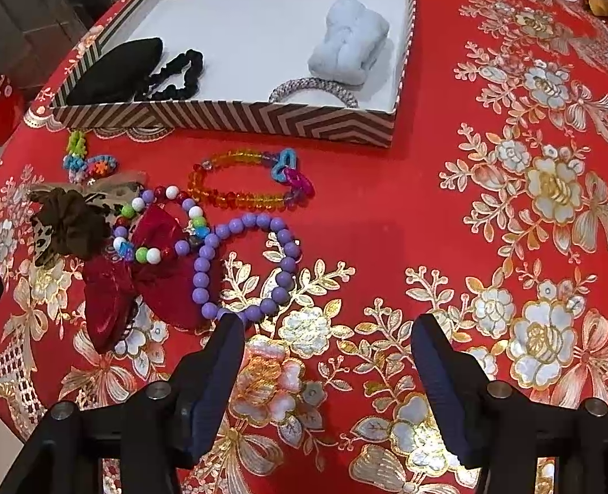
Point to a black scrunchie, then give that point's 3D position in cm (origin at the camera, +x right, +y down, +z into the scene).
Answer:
[175, 73], at (-12.1, -15.9, 27.9)

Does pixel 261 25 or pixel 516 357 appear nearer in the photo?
pixel 516 357

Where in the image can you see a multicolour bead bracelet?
(156, 222)

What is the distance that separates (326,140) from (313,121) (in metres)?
0.025

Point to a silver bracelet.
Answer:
(314, 90)

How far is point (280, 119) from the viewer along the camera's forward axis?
0.215m

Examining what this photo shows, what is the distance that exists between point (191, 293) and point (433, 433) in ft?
0.515

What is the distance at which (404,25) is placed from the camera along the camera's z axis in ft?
0.853

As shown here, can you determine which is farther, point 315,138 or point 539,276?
point 315,138

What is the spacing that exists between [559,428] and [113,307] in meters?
0.230

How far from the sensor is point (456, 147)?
0.216 m

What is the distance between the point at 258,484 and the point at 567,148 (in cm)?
31.2

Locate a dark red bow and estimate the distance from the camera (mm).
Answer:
(139, 279), 198 mm

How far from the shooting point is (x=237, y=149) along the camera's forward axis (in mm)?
235

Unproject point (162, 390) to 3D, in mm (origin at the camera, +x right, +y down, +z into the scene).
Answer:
(-36, 36, 78)

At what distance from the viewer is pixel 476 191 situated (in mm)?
203

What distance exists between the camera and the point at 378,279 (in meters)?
0.195

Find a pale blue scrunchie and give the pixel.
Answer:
(348, 50)

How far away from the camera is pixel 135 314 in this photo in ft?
0.689

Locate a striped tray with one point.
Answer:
[229, 118]

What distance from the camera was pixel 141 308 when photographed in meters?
0.211

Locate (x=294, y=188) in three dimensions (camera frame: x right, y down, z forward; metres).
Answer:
(-0.006, -0.036, 0.211)
